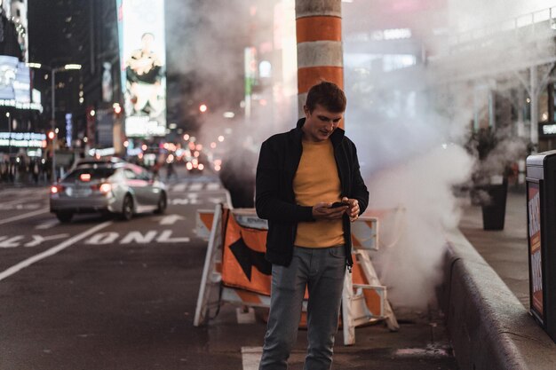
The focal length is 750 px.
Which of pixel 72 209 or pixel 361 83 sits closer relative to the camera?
pixel 361 83

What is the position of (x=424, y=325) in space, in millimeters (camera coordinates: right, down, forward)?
(1154, 1109, 5926)

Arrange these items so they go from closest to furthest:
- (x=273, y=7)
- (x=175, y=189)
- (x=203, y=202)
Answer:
1. (x=273, y=7)
2. (x=203, y=202)
3. (x=175, y=189)

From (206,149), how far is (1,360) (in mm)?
13570

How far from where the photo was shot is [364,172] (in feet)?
29.5

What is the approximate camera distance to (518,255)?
7.59 metres

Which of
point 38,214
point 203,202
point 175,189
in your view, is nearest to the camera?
point 38,214

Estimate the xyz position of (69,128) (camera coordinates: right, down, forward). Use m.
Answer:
(-19.64, -5.36, 70.75)

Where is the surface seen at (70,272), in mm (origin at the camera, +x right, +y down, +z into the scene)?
(-2428, 1029, 8781)

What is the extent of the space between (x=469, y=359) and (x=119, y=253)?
7.27 metres

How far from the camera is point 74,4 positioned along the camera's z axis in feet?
103

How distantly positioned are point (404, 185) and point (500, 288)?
126 inches

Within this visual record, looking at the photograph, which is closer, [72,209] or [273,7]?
[273,7]

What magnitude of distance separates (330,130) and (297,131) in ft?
0.51

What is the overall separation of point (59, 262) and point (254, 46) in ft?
19.3

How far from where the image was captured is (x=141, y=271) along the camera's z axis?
8.96 metres

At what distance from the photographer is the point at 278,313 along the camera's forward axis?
3.31 meters

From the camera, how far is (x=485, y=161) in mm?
11070

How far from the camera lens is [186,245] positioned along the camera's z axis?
11.6 metres

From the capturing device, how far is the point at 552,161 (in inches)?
138

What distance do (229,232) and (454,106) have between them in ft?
21.2

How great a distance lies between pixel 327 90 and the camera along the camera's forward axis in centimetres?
323

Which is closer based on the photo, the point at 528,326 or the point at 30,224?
the point at 528,326
